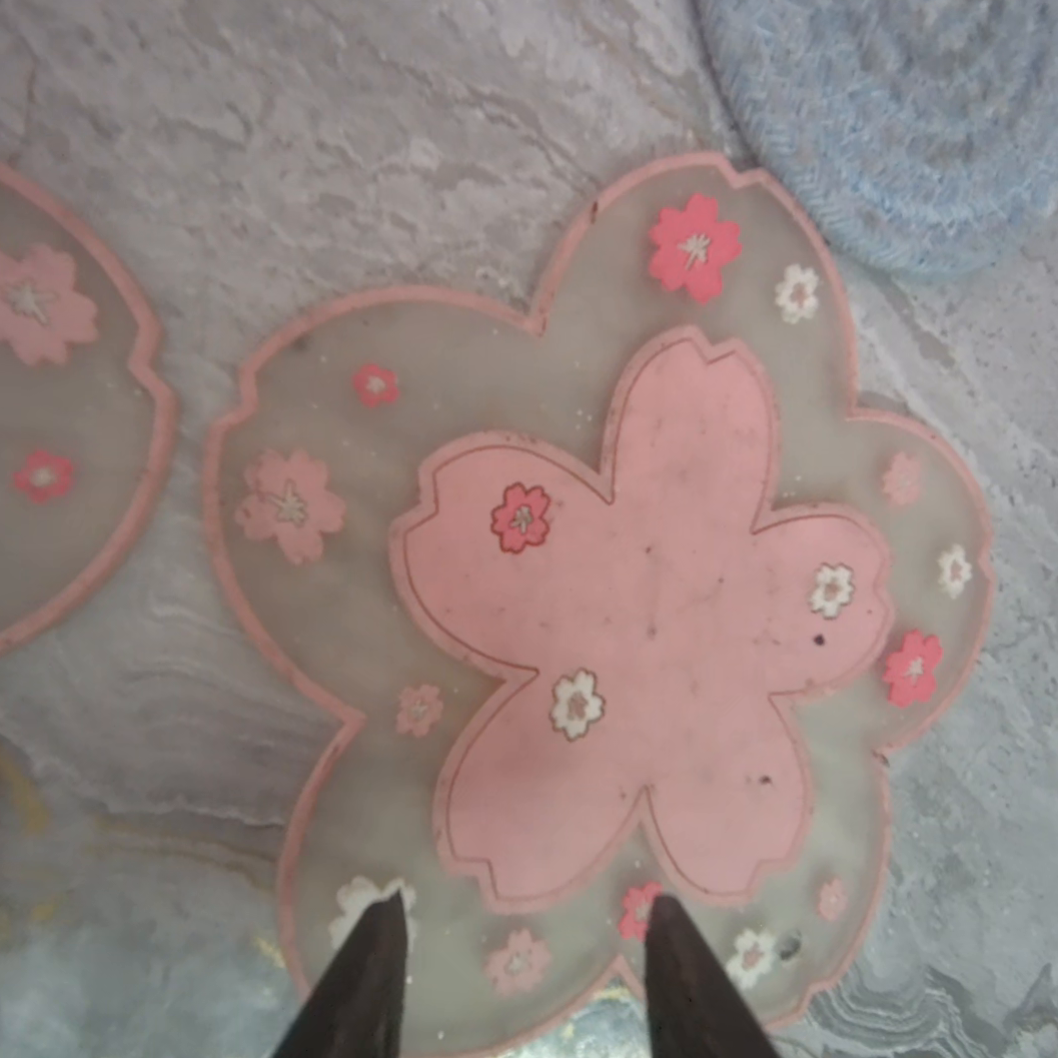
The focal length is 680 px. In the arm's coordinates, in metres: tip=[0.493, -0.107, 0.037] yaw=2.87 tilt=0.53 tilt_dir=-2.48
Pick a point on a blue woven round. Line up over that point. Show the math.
Blue woven round: at (910, 77)
Going straight down, the gripper lands at: (477, 862)
Error right in the image ~ 0.083 m
Error up in the image ~ 0.132 m
Image right, in the arm's axes = (cos(yaw), sin(yaw)) = (cos(2.87), sin(2.87)) = (-0.963, 0.268)
Image up, in the arm's axes = (-sin(yaw), cos(yaw)) = (-0.268, -0.963)
Move = error right * image right + error up * image up = 0.083 * (-0.963, 0.268) + 0.132 * (-0.268, -0.963) = (-0.115, -0.105) m
New position = tip + move = (0.493, -0.107) + (-0.115, -0.105) = (0.378, -0.212) m
Length of the move = sqrt((-0.115)**2 + (-0.105)**2) = 0.156 m
Lined up already (within 0.02 m)? 0.156 >= 0.02, so no
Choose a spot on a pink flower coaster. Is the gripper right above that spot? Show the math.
Pink flower coaster: at (630, 541)
Going straight down, the gripper lands at: (477, 862)
Error right in the image ~ 0.028 m
Error up in the image ~ 0.050 m
Image right, in the arm's axes = (cos(yaw), sin(yaw)) = (cos(2.87), sin(2.87)) = (-0.963, 0.268)
Image up, in the arm's axes = (-sin(yaw), cos(yaw)) = (-0.268, -0.963)
Move = error right * image right + error up * image up = 0.028 * (-0.963, 0.268) + 0.050 * (-0.268, -0.963) = (-0.040, -0.041) m
New position = tip + move = (0.493, -0.107) + (-0.040, -0.041) = (0.453, -0.148) m
Length of the move = sqrt((-0.040)**2 + (-0.041)**2) = 0.057 m
Lined up (within 0.02 m)? 0.057 >= 0.02, so no
